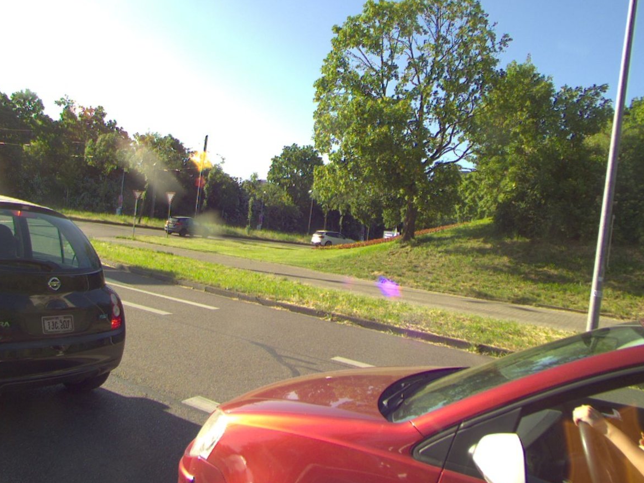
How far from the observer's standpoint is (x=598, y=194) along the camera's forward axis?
20829 millimetres

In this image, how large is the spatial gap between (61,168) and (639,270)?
6883 cm

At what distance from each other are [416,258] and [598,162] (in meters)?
7.54

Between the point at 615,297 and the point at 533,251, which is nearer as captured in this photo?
the point at 615,297

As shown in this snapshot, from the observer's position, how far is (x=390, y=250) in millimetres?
24644

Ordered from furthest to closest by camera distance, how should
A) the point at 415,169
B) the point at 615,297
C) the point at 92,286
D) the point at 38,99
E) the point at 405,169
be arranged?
the point at 38,99 > the point at 405,169 > the point at 415,169 > the point at 615,297 > the point at 92,286

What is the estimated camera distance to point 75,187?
228 ft

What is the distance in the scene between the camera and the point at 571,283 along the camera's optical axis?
1765cm

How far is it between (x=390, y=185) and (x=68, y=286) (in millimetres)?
19298

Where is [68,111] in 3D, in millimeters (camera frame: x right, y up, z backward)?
(-34505, 17036, -71419)

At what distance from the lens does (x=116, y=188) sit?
73193 mm

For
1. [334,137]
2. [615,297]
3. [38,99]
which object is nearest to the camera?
[615,297]

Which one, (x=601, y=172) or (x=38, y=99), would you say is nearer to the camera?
(x=601, y=172)

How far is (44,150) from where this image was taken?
224 ft

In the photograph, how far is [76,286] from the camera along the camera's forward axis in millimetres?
3871

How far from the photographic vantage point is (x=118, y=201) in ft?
241

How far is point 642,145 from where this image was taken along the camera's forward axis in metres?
20.0

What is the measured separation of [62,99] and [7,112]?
1038 cm

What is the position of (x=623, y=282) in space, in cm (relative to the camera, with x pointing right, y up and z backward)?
(902, -119, -1745)

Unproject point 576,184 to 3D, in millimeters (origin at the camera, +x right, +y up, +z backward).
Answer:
(8902, 1926, -20205)

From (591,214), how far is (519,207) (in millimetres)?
2588

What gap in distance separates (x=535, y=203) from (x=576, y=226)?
1.77m

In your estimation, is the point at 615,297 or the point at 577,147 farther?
the point at 577,147
